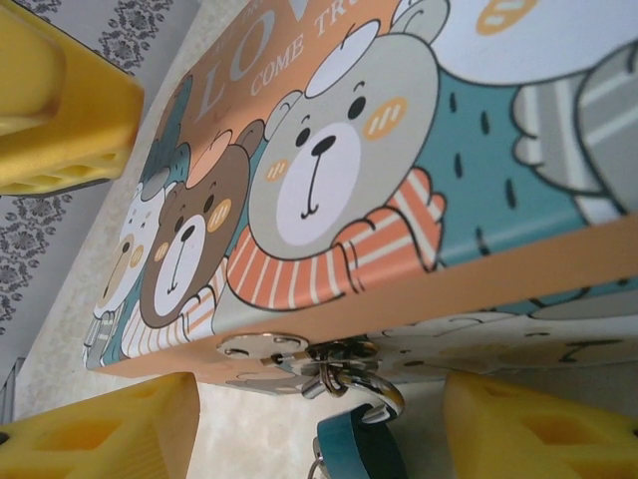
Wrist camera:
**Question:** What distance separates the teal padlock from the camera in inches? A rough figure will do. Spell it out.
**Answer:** Four inches

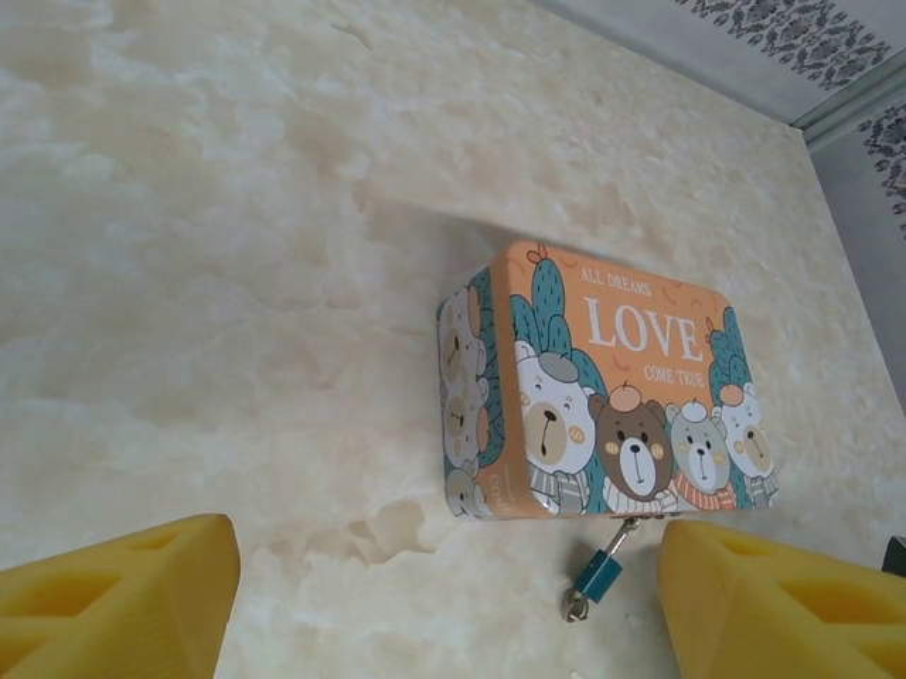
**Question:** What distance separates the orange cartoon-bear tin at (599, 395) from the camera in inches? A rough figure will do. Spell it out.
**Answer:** Ten inches

